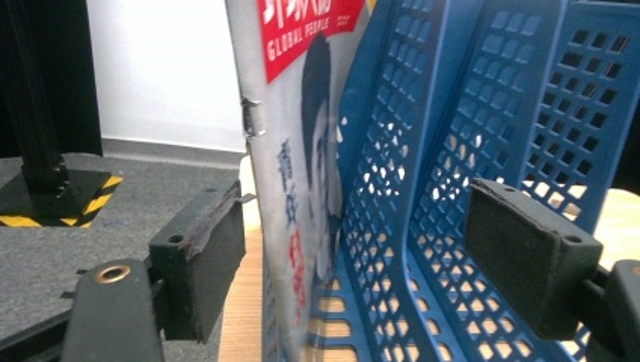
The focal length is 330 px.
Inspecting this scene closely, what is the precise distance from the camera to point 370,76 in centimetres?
29.5

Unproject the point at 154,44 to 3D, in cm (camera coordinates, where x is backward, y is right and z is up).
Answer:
(-128.9, -65.5, 53.9)

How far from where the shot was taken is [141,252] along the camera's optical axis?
1061 mm

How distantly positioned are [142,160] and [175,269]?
5.448ft

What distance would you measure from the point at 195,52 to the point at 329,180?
4.214 ft

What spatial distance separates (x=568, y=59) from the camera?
0.296 meters

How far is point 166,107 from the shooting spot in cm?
143.0

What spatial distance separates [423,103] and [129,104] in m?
1.518

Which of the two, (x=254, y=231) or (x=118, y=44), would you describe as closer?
(x=254, y=231)

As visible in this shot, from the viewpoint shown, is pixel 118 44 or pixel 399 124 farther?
pixel 118 44

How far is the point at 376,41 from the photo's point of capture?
28.0 centimetres

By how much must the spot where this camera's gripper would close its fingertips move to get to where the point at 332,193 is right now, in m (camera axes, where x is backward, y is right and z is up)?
(-0.179, 0.001, -0.006)

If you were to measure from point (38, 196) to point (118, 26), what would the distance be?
2.288 ft

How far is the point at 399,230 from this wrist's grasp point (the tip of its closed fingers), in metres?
0.123

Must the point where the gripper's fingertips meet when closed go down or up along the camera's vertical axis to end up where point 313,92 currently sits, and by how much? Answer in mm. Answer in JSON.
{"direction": "up", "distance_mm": 55}

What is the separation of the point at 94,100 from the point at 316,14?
1280 millimetres

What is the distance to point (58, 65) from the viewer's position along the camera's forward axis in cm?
107.0

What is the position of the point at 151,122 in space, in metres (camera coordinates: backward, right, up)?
(-1.460, -0.754, 0.257)

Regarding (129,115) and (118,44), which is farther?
(129,115)

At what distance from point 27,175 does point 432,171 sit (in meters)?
1.391

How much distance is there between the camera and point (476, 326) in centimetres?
29.5

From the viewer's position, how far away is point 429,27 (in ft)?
0.701

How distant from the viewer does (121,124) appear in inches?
56.88

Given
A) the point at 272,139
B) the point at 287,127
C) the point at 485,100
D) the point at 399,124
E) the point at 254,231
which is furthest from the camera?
the point at 254,231

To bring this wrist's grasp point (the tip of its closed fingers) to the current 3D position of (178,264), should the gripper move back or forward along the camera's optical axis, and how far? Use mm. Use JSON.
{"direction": "back", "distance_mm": 47}

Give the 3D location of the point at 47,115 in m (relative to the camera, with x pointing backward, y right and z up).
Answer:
(-1.080, -0.907, 0.216)

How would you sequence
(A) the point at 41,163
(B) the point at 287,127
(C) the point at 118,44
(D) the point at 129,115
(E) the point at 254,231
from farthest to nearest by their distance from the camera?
(D) the point at 129,115
(C) the point at 118,44
(A) the point at 41,163
(E) the point at 254,231
(B) the point at 287,127
